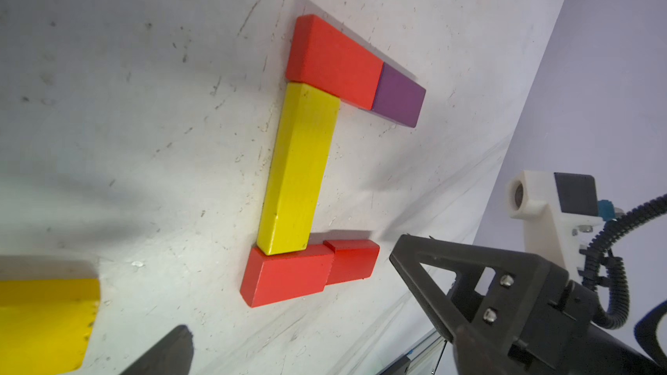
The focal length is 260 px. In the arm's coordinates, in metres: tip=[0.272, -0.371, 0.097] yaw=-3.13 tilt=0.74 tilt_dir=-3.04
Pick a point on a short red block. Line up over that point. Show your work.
Short red block: at (357, 254)
Where the gripper would land: (231, 244)
Error right in the picture: about 0.091 m
Error up in the picture: about -0.044 m
Picture right, in the arm's axes = (cos(yaw), sin(yaw)) = (cos(-3.13), sin(-3.13)) = (-1.000, -0.012)
Picture up, in the arm's axes = (-sin(yaw), cos(yaw)) = (0.012, -1.000)
Move = error right * picture right + error up * picture up = 0.091 * (-1.000, -0.012) + (-0.044) * (0.012, -1.000) = (-0.092, 0.043) m
Goal = tip + move = (0.272, -0.371) + (-0.092, 0.043) = (0.180, -0.328) m
Distance to move = sqrt((-0.092)^2 + 0.043^2) = 0.102 m
Lined up to begin with (within 0.02 m)? 0.102 >= 0.02, so no
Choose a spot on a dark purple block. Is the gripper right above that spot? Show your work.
Dark purple block: at (398, 99)
Where the gripper would land: (231, 244)
Error right in the picture: about 0.125 m
Error up in the picture: about 0.066 m
Picture right, in the arm's axes = (cos(yaw), sin(yaw)) = (cos(-3.13), sin(-3.13)) = (-1.000, -0.012)
Picture up, in the arm's axes = (-sin(yaw), cos(yaw)) = (0.012, -1.000)
Move = error right * picture right + error up * picture up = 0.125 * (-1.000, -0.012) + 0.066 * (0.012, -1.000) = (-0.124, -0.068) m
Goal = tip + move = (0.272, -0.371) + (-0.124, -0.068) = (0.148, -0.439) m
Distance to move = sqrt((-0.124)^2 + (-0.068)^2) = 0.141 m
Lined up (within 0.02 m)? 0.141 >= 0.02, so no
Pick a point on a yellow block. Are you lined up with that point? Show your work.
Yellow block: at (310, 106)
Where the gripper would land: (231, 244)
Error right in the picture: about 0.046 m
Error up in the picture: about 0.067 m
Picture right, in the arm's axes = (cos(yaw), sin(yaw)) = (cos(-3.13), sin(-3.13)) = (-1.000, -0.012)
Picture up, in the arm's axes = (-sin(yaw), cos(yaw)) = (0.012, -1.000)
Move = error right * picture right + error up * picture up = 0.046 * (-1.000, -0.012) + 0.067 * (0.012, -1.000) = (-0.045, -0.068) m
Goal = tip + move = (0.272, -0.371) + (-0.045, -0.068) = (0.227, -0.439) m
Distance to move = sqrt((-0.045)^2 + (-0.068)^2) = 0.082 m
Lined up (within 0.02 m)? 0.082 >= 0.02, so no
